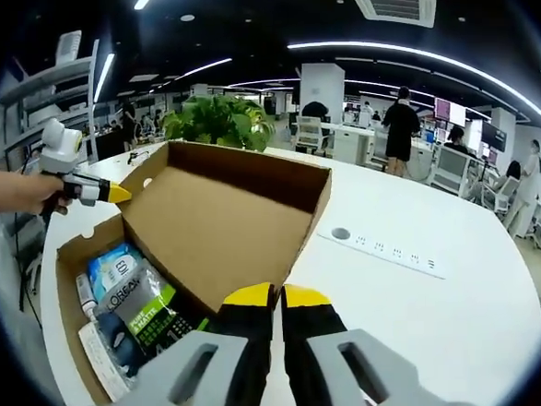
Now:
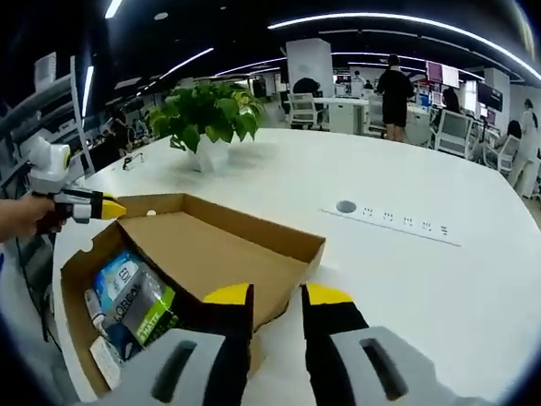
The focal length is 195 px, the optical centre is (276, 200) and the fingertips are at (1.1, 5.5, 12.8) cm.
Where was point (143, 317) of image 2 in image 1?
[139, 310]
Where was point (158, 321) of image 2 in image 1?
[154, 315]
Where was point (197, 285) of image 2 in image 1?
[201, 287]
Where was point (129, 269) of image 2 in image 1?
[127, 263]
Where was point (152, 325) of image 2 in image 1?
[148, 318]
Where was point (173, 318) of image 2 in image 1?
[171, 315]
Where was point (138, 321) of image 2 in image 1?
[133, 313]
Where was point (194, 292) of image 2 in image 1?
[196, 292]
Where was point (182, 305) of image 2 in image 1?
[181, 303]
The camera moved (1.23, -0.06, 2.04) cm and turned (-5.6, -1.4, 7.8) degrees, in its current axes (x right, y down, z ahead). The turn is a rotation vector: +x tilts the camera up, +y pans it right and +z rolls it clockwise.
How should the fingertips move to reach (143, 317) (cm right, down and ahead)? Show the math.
Match in image 1: (139, 310)
Lens distortion: too large to triangulate
Depth by eye ≈ 13.9 cm
Right of the camera ≈ -13.8 cm
Down from the camera ≈ 12.2 cm
Offset = (right, down, depth) - fingertips = (-13.8, 12.2, 13.9) - (1.1, 5.5, 12.8) = (-14.9, 6.7, 1.1) cm
If I closed now, would that point be between the fingertips? no
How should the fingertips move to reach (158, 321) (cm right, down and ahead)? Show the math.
Match in image 1: (154, 315)
Lens distortion: too large to triangulate
Depth by eye ≈ 13.6 cm
Right of the camera ≈ -11.6 cm
Down from the camera ≈ 11.9 cm
Offset = (right, down, depth) - fingertips = (-11.6, 11.9, 13.6) - (1.1, 5.5, 12.8) = (-12.7, 6.4, 0.8) cm
If I closed now, would that point be between the fingertips? no
